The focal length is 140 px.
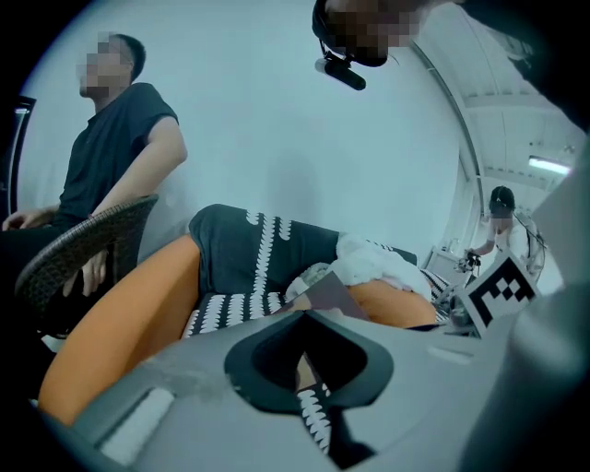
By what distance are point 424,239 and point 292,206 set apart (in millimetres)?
1275

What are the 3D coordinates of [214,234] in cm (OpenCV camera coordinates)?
(-28.5, -2.0, 41.7)

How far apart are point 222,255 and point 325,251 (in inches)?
15.61

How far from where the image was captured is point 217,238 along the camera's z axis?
420 millimetres

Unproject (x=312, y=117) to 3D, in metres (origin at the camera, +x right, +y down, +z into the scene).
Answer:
(0.046, -0.507, 0.464)

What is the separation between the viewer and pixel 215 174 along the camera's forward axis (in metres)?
0.43

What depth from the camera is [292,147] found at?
1.588 feet

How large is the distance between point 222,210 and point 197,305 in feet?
1.06

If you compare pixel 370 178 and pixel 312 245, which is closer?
pixel 312 245

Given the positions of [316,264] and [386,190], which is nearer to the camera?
[316,264]

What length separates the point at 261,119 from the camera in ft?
1.35

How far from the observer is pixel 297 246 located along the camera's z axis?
0.54 meters

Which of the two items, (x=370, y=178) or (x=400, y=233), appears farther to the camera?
(x=400, y=233)

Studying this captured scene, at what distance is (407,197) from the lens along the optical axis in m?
0.80

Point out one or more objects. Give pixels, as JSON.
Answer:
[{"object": "woven chair", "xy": [78, 253]}, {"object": "person", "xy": [115, 152]}]

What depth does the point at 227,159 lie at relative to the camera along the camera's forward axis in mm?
425

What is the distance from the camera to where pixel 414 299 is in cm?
44.7

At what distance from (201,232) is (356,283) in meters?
0.55
